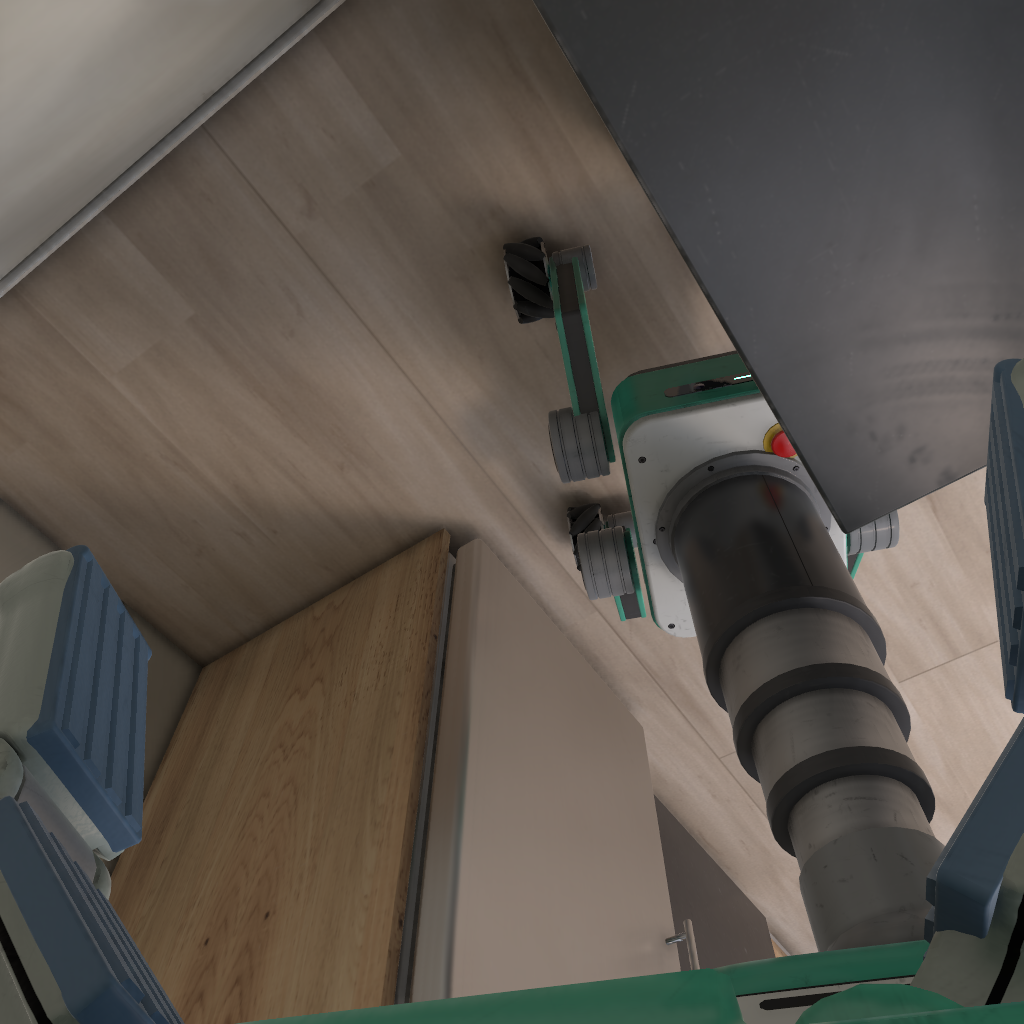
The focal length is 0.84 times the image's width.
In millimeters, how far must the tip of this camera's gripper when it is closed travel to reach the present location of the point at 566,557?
1390

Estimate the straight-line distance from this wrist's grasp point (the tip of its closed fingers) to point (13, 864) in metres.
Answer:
0.074

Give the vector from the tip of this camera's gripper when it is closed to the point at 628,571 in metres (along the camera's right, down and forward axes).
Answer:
(0.146, 0.074, 0.973)

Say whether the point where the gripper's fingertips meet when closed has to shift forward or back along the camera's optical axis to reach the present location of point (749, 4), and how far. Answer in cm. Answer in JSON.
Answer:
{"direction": "forward", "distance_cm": 23.6}

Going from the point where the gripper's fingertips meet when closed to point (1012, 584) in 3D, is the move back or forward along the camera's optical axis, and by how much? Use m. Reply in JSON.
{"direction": "back", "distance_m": 0.038}

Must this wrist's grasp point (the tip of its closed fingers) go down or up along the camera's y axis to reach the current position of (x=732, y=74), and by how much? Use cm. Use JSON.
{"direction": "up", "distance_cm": 19.2}

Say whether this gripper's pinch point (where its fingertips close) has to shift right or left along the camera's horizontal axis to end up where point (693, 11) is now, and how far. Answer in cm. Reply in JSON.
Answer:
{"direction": "right", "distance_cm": 7.4}

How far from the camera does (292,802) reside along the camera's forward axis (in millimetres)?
1148

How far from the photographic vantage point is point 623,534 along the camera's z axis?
1118 mm

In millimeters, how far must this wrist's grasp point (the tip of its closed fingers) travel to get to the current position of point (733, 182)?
331

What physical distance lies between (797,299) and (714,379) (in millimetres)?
526

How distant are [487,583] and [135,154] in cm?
75.2

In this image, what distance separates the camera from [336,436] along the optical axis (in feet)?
4.545

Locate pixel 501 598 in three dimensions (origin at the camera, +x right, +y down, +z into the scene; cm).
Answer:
(-1.7, 13.8, 138.3)

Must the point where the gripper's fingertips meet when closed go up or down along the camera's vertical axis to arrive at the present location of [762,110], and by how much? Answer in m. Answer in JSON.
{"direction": "up", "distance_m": 0.180}

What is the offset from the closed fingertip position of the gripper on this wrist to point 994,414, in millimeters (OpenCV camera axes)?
(59, -14, -17)

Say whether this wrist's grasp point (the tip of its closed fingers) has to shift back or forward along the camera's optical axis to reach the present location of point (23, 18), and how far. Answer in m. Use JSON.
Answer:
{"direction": "forward", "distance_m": 0.195}

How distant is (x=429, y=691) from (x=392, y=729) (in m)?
0.072

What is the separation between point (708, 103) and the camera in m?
0.384

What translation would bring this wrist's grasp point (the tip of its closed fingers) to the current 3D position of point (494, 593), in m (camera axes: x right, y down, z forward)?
(-0.030, 0.127, 1.241)
